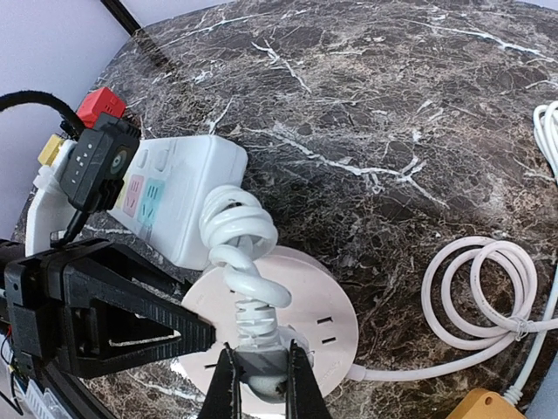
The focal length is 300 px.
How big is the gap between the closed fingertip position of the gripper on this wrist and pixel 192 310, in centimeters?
6.6

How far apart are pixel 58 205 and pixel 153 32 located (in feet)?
2.120

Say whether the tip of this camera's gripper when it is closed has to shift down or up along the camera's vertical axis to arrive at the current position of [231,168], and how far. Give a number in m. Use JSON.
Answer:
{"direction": "up", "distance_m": 0.076}

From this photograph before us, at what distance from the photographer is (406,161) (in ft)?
0.821

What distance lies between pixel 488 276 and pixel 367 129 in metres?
0.176

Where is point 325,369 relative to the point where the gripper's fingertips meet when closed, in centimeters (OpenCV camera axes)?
(3.0, 3.5, 5.3)

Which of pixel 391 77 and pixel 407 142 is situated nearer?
pixel 407 142

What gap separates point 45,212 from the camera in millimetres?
134

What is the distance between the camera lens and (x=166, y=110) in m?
0.414

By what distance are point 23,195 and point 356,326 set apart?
73.5 cm

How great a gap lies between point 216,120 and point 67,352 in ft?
1.007

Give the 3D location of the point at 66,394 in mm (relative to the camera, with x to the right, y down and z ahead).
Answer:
(-266, 240, 274)

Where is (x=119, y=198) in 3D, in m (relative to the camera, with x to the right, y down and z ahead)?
(-0.135, -0.010, 0.244)

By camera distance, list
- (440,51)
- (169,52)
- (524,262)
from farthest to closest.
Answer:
1. (169,52)
2. (440,51)
3. (524,262)

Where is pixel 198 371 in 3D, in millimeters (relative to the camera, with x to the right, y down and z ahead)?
(-41, 92, 150)

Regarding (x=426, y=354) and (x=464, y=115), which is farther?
(x=464, y=115)

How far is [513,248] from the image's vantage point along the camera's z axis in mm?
177

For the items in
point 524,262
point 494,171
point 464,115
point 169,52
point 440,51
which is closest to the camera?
point 524,262

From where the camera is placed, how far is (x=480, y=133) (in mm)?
232

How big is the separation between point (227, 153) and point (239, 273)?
0.091 m

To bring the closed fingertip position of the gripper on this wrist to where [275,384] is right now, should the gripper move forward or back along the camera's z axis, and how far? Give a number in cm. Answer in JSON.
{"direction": "back", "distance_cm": 2.5}

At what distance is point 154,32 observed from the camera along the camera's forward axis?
597 millimetres

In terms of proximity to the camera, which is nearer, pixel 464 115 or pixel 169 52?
pixel 464 115

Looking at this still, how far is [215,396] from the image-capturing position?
63mm

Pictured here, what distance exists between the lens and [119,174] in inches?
6.19

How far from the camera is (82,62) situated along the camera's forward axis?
23.70 inches

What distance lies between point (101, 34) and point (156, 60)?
1.039 feet
